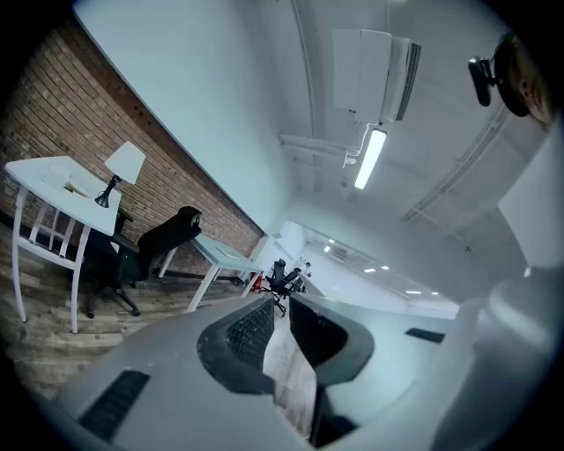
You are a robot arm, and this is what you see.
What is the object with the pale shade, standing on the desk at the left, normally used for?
Providing light
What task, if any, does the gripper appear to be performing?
No particular task is evident, as the gripper appears to be open and holding nothing.
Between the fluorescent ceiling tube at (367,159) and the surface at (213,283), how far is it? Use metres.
3.38 m
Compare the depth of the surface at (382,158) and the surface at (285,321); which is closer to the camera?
the surface at (382,158)
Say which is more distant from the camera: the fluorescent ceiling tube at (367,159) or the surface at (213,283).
the surface at (213,283)
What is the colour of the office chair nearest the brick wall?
Black
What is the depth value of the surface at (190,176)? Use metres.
1.31 m
